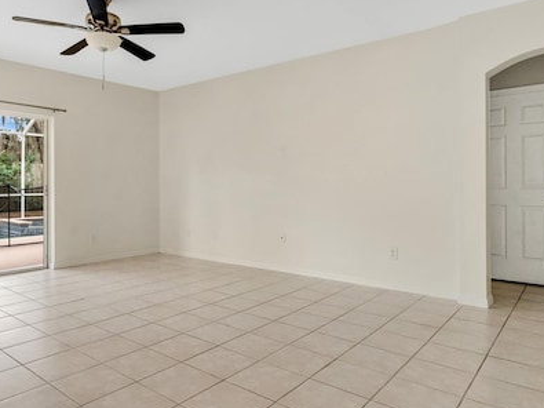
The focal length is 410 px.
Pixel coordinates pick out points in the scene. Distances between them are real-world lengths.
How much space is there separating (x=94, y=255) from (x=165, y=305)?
2464 millimetres

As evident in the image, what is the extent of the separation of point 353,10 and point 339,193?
2.03 m

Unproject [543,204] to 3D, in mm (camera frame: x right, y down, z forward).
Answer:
(2897, -14, 4998)

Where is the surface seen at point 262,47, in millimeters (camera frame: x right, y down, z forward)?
(-129, -1824, 4725)

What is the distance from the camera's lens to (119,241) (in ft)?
20.1

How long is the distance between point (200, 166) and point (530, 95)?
4.19 m

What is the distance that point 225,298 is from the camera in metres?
4.23

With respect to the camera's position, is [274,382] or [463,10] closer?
[274,382]

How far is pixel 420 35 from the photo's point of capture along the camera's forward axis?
4.42 meters

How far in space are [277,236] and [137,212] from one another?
2388 mm

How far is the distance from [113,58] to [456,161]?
396cm

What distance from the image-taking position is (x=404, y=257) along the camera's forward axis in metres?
4.64

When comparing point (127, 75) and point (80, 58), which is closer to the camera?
point (80, 58)

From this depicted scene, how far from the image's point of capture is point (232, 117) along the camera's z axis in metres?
5.88

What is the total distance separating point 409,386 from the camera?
101 inches

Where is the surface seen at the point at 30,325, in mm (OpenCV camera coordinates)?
(-1988, 1007, 3200)

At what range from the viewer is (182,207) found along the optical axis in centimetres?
651

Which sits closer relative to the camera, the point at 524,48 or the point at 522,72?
the point at 524,48

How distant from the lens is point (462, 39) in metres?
4.13

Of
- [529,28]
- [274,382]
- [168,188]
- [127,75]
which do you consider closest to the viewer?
[274,382]

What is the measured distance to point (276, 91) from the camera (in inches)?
214

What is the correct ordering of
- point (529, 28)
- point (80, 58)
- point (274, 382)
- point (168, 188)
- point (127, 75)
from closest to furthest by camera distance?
point (274, 382) → point (529, 28) → point (80, 58) → point (127, 75) → point (168, 188)

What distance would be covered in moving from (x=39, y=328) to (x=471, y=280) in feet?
12.6
